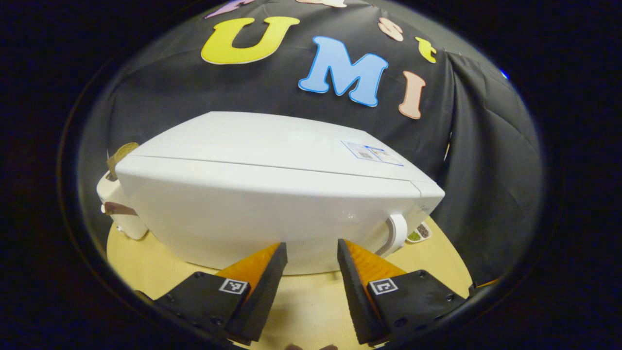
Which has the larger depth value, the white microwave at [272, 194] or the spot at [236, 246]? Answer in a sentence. Seen from the camera, of the white microwave at [272, 194] and the spot at [236, 246] the further one is the spot at [236, 246].
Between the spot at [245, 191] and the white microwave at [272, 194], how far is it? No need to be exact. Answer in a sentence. The direct distance between the white microwave at [272, 194] and the spot at [245, 191] works out to 2cm.
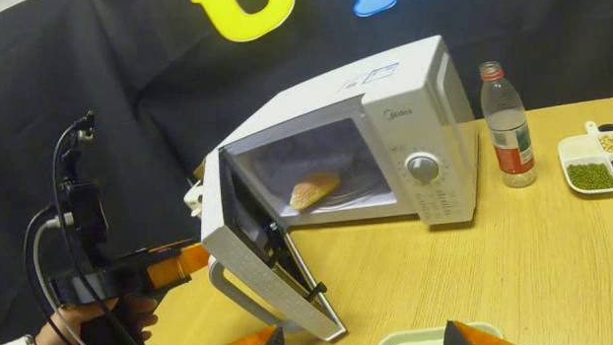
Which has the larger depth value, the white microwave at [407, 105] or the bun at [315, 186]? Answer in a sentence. Seen from the camera, of the white microwave at [407, 105] and the bun at [315, 186] the further one is the bun.
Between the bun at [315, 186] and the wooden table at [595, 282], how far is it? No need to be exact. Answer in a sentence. The direct distance between the wooden table at [595, 282] and the bun at [315, 186] works out to 51cm.
